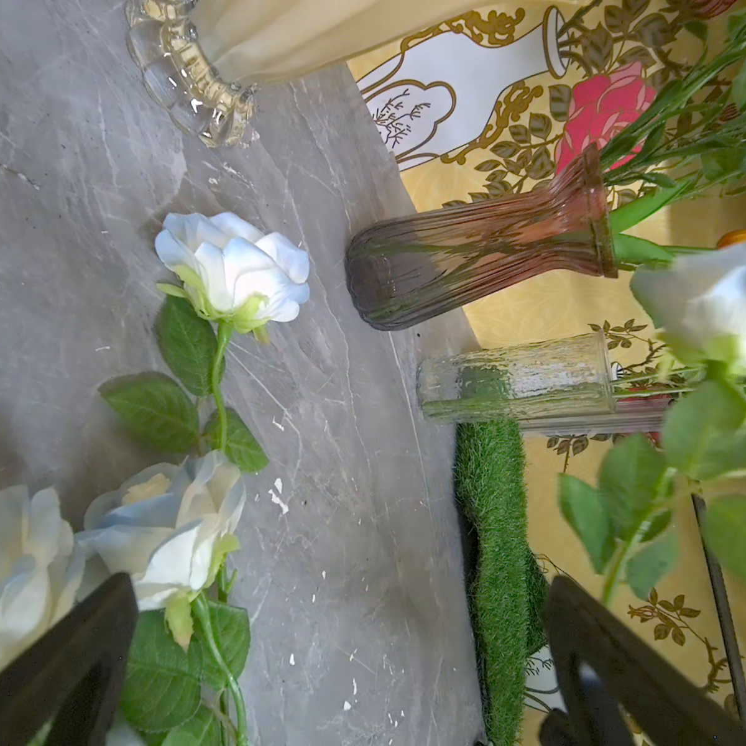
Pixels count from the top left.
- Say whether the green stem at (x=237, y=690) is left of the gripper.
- Yes.
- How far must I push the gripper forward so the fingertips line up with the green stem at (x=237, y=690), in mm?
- 54 mm.
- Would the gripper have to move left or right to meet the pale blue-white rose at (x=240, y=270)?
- Left.
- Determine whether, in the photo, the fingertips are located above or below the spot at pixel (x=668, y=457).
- Below.
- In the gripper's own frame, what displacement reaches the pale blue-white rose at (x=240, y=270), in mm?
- 49 mm to the left, 29 mm up and 153 mm forward.
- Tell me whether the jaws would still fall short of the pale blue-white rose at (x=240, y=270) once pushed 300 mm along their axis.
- No.
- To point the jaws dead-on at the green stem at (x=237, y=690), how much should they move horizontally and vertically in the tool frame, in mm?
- 48 mm to the left and 142 mm down.
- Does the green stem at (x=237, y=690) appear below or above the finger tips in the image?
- Below.
